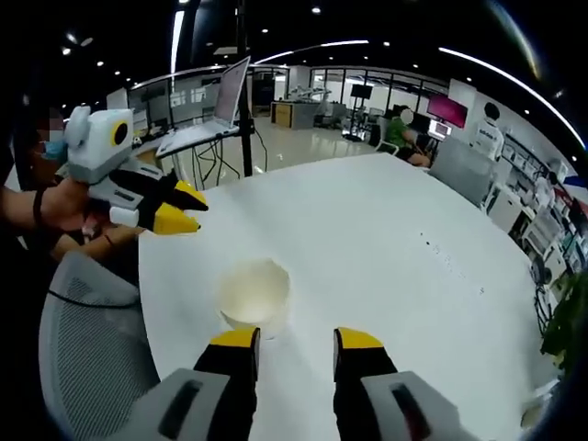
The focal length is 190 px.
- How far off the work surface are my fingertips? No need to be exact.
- ~0.14 metres
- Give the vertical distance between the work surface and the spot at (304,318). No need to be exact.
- ~0.00 metres
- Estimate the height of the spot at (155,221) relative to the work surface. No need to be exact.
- ~0.16 metres
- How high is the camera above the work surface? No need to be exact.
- ~0.26 metres
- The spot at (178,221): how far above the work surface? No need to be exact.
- ~0.15 metres
